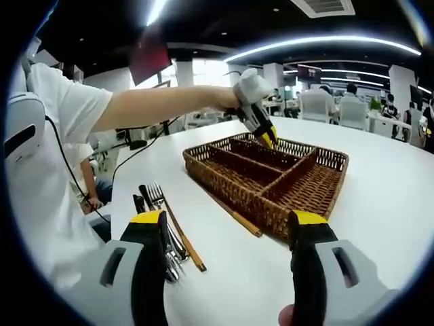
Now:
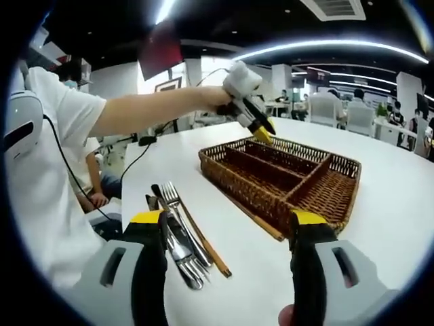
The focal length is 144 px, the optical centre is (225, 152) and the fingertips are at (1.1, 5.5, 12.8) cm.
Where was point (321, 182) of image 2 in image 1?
[306, 176]
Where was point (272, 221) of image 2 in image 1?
[250, 216]
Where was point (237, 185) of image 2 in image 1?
[216, 181]
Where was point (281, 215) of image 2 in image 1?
[257, 210]
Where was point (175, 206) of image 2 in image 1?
[159, 203]
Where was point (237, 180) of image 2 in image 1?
[216, 177]
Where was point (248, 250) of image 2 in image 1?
[225, 245]
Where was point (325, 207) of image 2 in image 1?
[308, 202]
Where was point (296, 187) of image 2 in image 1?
[273, 182]
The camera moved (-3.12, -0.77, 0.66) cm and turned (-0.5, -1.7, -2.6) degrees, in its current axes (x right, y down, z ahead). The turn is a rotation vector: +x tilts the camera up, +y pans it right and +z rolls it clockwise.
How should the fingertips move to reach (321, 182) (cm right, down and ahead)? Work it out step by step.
Same point in image 1: (306, 176)
Lens distortion: too large to triangulate
Depth by eye ≈ 26.5 cm
Right of the camera ≈ 21.4 cm
Down from the camera ≈ 6.7 cm
Offset = (right, down, depth) − fingertips = (21.4, 6.7, 26.5) − (1.1, 5.5, 12.8) = (20.3, 1.2, 13.7) cm
If I closed now, would that point be between the fingertips? no
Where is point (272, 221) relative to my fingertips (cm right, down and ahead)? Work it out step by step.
Same point in image 1: (250, 216)
Lens distortion: too large to triangulate
Depth by eye ≈ 19.1 cm
Right of the camera ≈ 7.1 cm
Down from the camera ≈ 10.5 cm
Offset = (right, down, depth) − fingertips = (7.1, 10.5, 19.1) − (1.1, 5.5, 12.8) = (6.0, 5.0, 6.3) cm
If I closed now, would that point be between the fingertips? no
